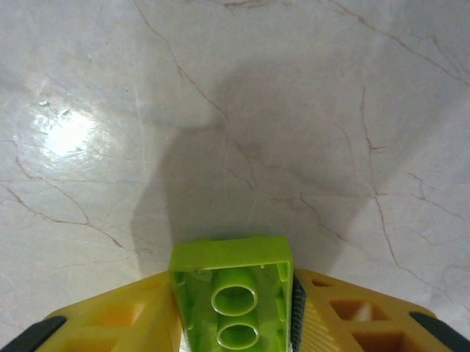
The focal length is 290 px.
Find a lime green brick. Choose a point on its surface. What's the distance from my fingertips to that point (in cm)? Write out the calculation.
Where the fingertips would meet: pixel (236, 285), depth ≈ 9.3 cm
Lime green brick: pixel (232, 284), depth ≈ 7.6 cm
Ahead = object depth - fingertip depth = 7.6 - 9.3 = -1.7 cm
Right of the fingertips ≈ -0.1 cm
Down from the fingertips ≈ -0.7 cm
Total distance = √(ahead² + right² + down²) = √((-1.7)² + (-0.1)² + (-0.7)²) = 1.8 cm
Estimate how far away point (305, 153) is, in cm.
7.4
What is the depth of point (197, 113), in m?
0.068
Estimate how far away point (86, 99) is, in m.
0.066
